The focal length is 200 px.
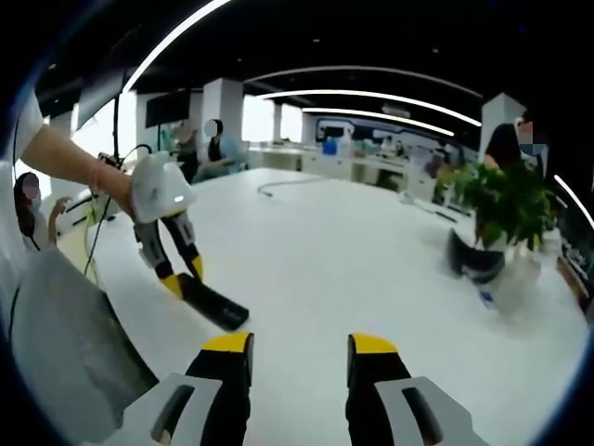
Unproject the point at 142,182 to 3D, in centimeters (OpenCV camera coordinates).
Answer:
(-16.6, -6.0, 15.4)

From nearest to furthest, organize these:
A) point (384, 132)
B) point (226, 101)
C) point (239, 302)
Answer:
point (239, 302) < point (226, 101) < point (384, 132)

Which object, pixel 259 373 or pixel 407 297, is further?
pixel 407 297

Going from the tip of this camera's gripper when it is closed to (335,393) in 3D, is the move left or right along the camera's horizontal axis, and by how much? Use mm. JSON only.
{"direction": "right", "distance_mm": 28}

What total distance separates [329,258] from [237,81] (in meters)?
4.251

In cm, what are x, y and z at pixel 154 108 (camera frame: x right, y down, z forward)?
(-133.2, -121.4, 114.3)

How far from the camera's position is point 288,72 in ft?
9.103

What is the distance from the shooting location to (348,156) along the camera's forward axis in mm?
3043

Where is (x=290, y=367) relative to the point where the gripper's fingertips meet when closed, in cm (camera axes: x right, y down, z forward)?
(-1.9, 8.8, 5.8)

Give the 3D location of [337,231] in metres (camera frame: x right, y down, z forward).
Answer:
(0.099, -0.018, 0.487)

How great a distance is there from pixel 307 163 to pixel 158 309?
111.76 inches

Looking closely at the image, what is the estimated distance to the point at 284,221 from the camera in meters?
0.521

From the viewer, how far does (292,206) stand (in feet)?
2.052

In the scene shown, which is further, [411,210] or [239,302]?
[411,210]

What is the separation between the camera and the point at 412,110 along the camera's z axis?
376.5 cm

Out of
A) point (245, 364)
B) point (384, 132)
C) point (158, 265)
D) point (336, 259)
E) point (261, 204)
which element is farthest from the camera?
point (384, 132)

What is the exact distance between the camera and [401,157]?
4.194 m

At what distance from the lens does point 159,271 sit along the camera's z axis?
0.708 feet

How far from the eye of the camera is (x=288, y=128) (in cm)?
489.5

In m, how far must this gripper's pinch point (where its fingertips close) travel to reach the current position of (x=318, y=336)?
0.120

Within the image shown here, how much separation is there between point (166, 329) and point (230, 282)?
5.18 inches

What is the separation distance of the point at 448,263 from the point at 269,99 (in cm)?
552.3

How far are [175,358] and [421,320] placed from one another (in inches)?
13.64

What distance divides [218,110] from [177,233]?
12.536 ft

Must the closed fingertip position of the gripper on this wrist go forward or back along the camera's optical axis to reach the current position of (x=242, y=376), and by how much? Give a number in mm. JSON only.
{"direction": "back", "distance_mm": 63}

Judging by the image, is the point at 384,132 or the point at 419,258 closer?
the point at 419,258

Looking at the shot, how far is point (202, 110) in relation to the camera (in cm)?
300.0
